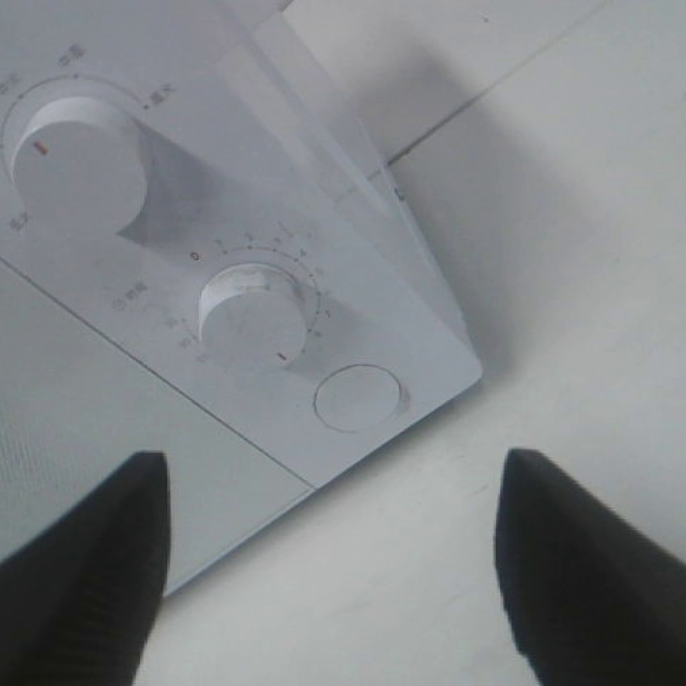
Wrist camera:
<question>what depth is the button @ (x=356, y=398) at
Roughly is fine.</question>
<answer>The button @ (x=356, y=398) is at a depth of 0.29 metres.</answer>
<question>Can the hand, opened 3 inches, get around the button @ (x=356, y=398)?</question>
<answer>Yes</answer>
